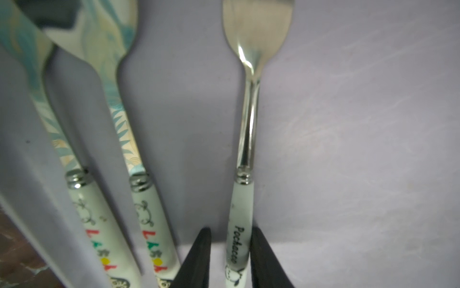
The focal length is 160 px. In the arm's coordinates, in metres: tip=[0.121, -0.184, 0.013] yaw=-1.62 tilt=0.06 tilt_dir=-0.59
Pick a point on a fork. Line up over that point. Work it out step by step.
Fork: at (246, 139)
Spot straight below the gripper: (229, 234)
Error right in the picture ≈ 0.007 m
Error up in the picture ≈ 0.057 m
Picture right, in the arm's axes = (cos(yaw), sin(yaw)) = (cos(-1.62), sin(-1.62)) = (-0.049, -0.999)
Picture up, in the arm's axes = (-sin(yaw), cos(yaw)) = (0.999, -0.049)
Move = error right × picture right + error up × picture up = 0.007 × (-0.049, -0.999) + 0.057 × (0.999, -0.049) = (0.057, -0.010) m
Target = tip + move = (0.121, -0.184) + (0.057, -0.010) = (0.178, -0.194) m
Distance to move = √(0.057² + (-0.010)²) = 0.058 m
Lined up to begin with (within 0.02 m)? 0.058 ≥ 0.02, so no
